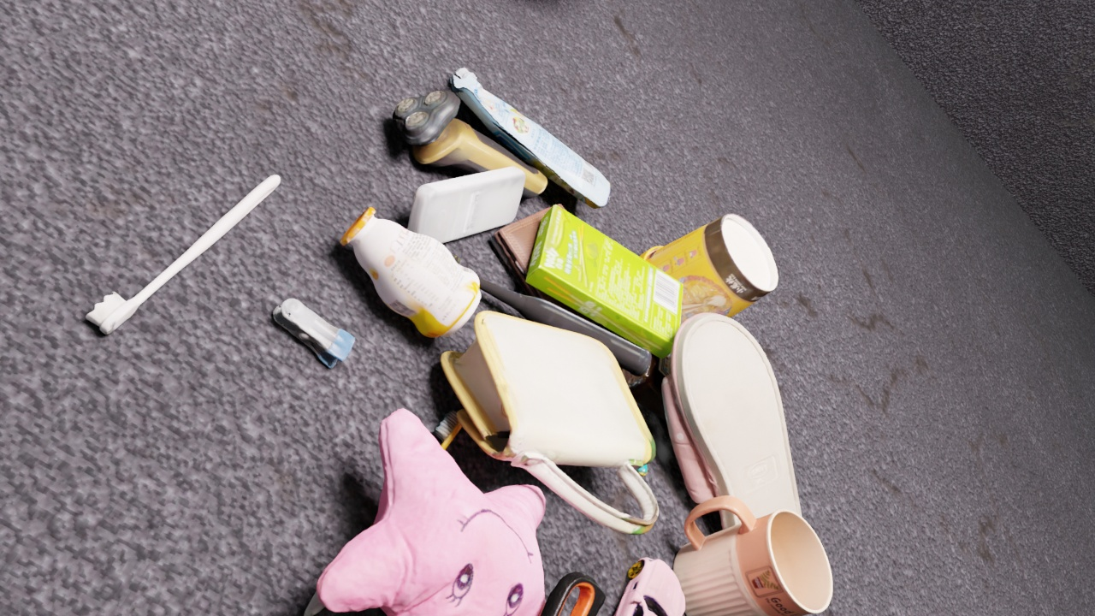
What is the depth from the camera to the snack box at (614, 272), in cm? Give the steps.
Edges: (534, 240), (680, 324)
True size across the line of sight ≈ 15.5 cm
Size in pixels = √((680 − 534)² + (324 − 240)²) = 168 px
Focal length ≈ 780 px
Depth = focal length × true size ÷ size in pixels = 780 × 15.5 ÷ 168 = 72.0 cm
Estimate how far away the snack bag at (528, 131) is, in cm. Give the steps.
Edges: (450, 79), (607, 201)
True size across the line of sight ≈ 19.9 cm
Size in pixels = √((607 − 450)² + (201 − 79)²) = 199 px
Depth = focal length × true size ÷ size in pixels = 780 × 19.9 ÷ 199 = 78.0 cm
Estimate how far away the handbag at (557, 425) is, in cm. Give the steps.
Edges: (440, 365), (656, 500)
True size across the line of sight ≈ 19.4 cm
Size in pixels = √((656 − 440)² + (500 − 365)²) = 255 px
Depth = focal length × true size ÷ size in pixels = 780 × 19.4 ÷ 255 = 59.3 cm
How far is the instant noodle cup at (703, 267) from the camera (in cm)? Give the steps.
Edges: (682, 320), (775, 261)
True size across the line of sight ≈ 11.9 cm
Size in pixels = √((775 − 682)² + (320 − 261)²) = 110 px
Depth = focal length × true size ÷ size in pixels = 780 × 11.9 ÷ 110 = 84.4 cm
